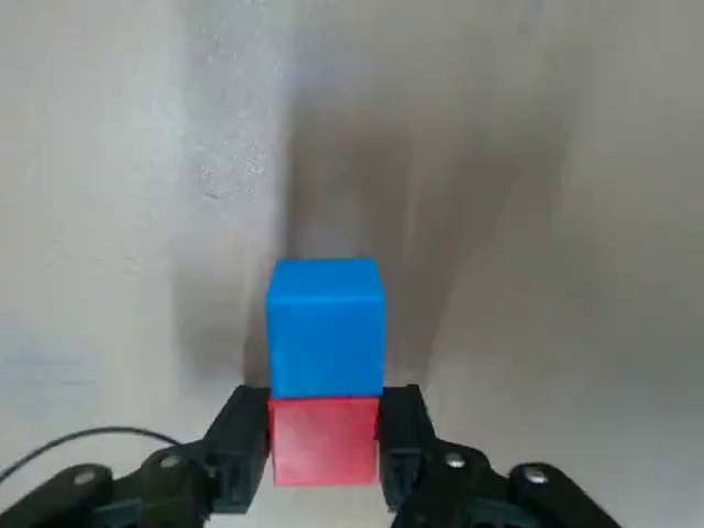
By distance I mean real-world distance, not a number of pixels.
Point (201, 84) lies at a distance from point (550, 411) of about 187 mm.
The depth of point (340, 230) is 152 mm.
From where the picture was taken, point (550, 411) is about 184 mm away.
